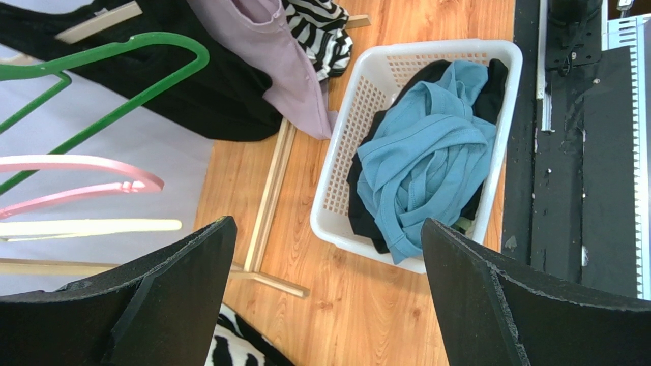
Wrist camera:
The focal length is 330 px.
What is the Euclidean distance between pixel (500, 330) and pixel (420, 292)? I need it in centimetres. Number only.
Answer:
49.1
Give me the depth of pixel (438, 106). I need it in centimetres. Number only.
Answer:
44.4
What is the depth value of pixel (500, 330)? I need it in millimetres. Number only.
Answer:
81
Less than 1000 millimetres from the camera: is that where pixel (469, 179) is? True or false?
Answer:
True
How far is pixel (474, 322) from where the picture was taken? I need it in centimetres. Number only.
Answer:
9.5
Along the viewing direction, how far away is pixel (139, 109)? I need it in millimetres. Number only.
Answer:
721
